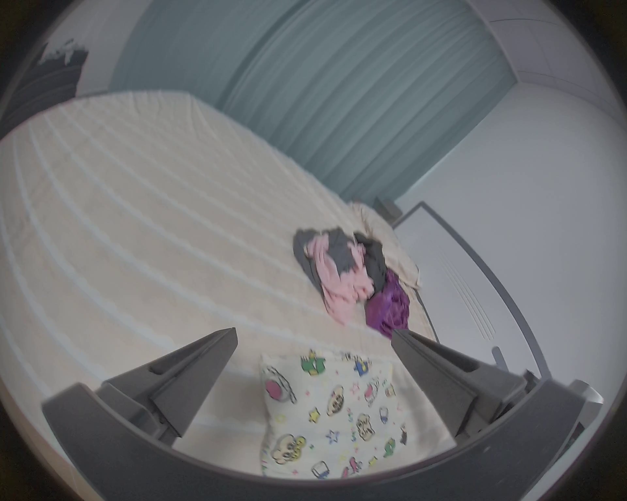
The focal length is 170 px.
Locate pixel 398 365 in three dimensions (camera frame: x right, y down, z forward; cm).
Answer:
(26.1, 34.8, 42.1)

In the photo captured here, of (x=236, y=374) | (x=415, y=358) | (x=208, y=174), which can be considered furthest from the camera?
(x=208, y=174)

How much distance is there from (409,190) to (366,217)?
770mm

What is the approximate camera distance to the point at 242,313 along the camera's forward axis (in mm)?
256

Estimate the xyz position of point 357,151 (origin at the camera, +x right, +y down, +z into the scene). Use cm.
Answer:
(37.2, -82.7, 126.5)

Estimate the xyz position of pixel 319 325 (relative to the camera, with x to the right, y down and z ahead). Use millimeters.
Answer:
(14, 159, 347)

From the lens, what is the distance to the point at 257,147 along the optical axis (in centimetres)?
80.0

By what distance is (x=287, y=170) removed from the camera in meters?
0.854

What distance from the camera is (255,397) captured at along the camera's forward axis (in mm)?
183

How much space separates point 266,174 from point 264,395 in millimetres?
715

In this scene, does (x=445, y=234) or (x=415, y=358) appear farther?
(x=445, y=234)

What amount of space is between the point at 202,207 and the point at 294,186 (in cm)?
50.7

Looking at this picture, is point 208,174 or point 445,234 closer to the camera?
point 208,174

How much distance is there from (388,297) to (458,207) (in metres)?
1.049

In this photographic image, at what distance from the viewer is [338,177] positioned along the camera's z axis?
1.410m

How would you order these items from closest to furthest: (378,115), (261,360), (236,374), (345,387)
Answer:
(236,374) < (261,360) < (345,387) < (378,115)

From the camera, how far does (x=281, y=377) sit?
0.653 ft

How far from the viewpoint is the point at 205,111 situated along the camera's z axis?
27.67 inches

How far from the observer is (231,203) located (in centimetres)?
40.6

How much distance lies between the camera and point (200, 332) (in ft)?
0.634

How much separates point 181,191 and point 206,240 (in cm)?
14.8

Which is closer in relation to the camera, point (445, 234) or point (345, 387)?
point (345, 387)

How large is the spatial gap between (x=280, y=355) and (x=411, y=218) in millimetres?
1442
